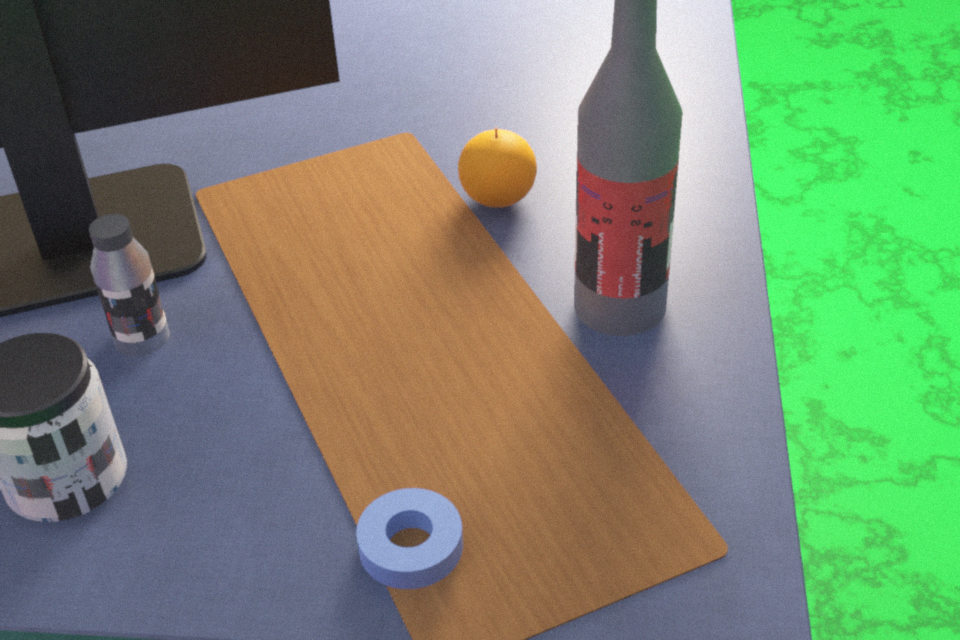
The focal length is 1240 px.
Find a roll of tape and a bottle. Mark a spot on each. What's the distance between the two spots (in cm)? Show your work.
Roll of tape: pixel (416, 559), depth ≈ 81.3 cm
Bottle: pixel (127, 287), depth ≈ 95.4 cm
Difference in the image plane ≈ 29.2 cm
Depth difference = 95.4 - 81.3 = 14.1 cm
Straight-line distance = √(difference in the image plane² + depth difference²) = √(29.2² + 14.1²) = 32.4 cm
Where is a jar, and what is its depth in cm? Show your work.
Position in the image: (55, 430)
Edges: (62, 519), (63, 336)
Apparent span = √((63 - 62)² + (519 - 336)²) = 183 px
Actual span ≈ 12.8 cm
Distance = focal length · actual span / apparent span = 1240 · 12.8 / 183 = 86.7 cm
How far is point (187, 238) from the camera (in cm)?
109.7
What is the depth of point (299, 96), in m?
1.287
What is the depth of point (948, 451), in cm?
174.9
